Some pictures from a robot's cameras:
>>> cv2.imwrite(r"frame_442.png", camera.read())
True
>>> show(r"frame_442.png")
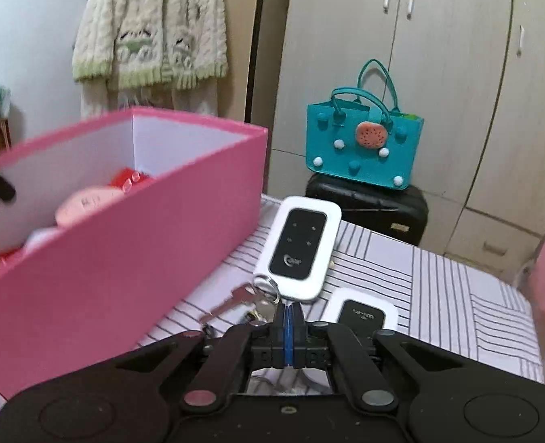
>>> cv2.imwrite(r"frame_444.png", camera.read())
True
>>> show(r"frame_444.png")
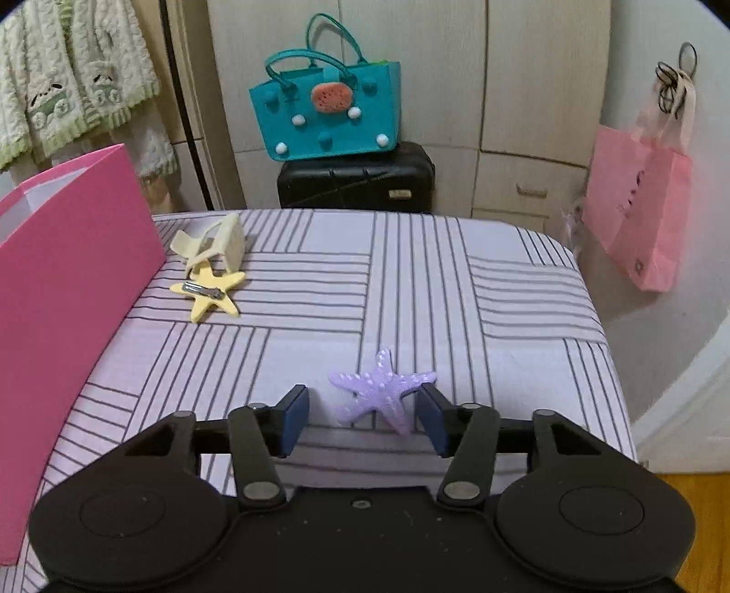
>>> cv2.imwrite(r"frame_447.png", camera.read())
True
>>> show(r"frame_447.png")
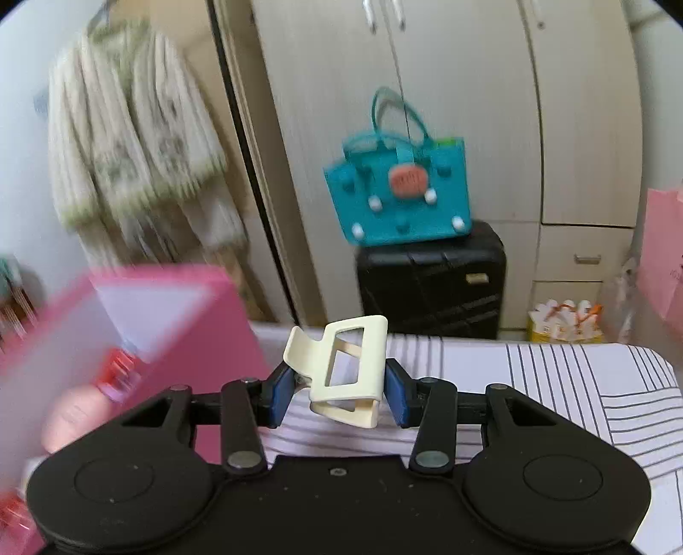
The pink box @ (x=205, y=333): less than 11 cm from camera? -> Nope
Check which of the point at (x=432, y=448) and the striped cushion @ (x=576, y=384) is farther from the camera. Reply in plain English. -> As for the point at (x=432, y=448) and the striped cushion @ (x=576, y=384), the farther away is the striped cushion @ (x=576, y=384).
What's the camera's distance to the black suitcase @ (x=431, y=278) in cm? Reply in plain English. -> The black suitcase @ (x=431, y=278) has a depth from the camera of 69.1 cm.
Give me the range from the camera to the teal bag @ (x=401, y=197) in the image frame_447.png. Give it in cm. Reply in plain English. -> The teal bag @ (x=401, y=197) in the image frame_447.png lies at roughly 65.7 cm from the camera.
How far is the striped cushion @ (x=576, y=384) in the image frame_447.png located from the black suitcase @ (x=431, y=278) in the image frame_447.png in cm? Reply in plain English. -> In the real scene, the striped cushion @ (x=576, y=384) in the image frame_447.png and the black suitcase @ (x=431, y=278) in the image frame_447.png are separated by 52.0 cm, point to point.
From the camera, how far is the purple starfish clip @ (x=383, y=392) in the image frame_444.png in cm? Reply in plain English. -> The purple starfish clip @ (x=383, y=392) in the image frame_444.png is at a depth of 16.6 cm.
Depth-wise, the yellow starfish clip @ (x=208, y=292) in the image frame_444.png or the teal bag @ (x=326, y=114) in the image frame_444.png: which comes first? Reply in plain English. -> Measured from the camera, the closer of the yellow starfish clip @ (x=208, y=292) in the image frame_444.png and the teal bag @ (x=326, y=114) in the image frame_444.png is the yellow starfish clip.
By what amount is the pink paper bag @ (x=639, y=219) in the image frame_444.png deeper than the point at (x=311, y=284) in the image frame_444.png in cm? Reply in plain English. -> The range offset of the pink paper bag @ (x=639, y=219) in the image frame_444.png beyond the point at (x=311, y=284) in the image frame_444.png is 22.5 cm.
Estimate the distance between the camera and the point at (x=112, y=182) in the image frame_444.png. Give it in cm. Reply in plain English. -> The z-distance from the camera to the point at (x=112, y=182) in the image frame_444.png is 17.7 cm.
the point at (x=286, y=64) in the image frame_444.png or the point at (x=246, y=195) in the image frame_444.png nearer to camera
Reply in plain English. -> In the comparison between the point at (x=286, y=64) in the image frame_444.png and the point at (x=246, y=195) in the image frame_444.png, the closer to the camera is the point at (x=286, y=64) in the image frame_444.png.
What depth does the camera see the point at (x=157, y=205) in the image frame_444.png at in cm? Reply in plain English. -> The camera is separated from the point at (x=157, y=205) in the image frame_444.png by 95.7 cm.
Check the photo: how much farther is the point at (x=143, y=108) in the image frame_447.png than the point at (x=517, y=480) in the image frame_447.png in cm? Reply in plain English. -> The additional distance from the camera to the point at (x=143, y=108) in the image frame_447.png, beyond the point at (x=517, y=480) in the image frame_447.png, is 65.8 cm.
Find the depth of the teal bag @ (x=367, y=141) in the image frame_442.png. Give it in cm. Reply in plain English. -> Relative to the camera, the teal bag @ (x=367, y=141) in the image frame_442.png sits at a depth of 73.0 cm.
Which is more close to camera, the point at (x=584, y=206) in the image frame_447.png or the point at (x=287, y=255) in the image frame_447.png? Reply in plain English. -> Between the point at (x=584, y=206) in the image frame_447.png and the point at (x=287, y=255) in the image frame_447.png, the lens is nearest to the point at (x=584, y=206) in the image frame_447.png.
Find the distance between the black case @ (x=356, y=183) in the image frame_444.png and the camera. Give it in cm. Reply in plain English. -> The z-distance from the camera to the black case @ (x=356, y=183) in the image frame_444.png is 70.0 cm.
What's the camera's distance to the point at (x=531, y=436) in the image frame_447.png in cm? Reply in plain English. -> The distance from the camera to the point at (x=531, y=436) in the image frame_447.png is 5.8 cm.
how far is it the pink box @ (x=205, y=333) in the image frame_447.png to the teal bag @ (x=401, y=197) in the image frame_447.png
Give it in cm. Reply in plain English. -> The pink box @ (x=205, y=333) in the image frame_447.png and the teal bag @ (x=401, y=197) in the image frame_447.png are 58.8 cm apart.
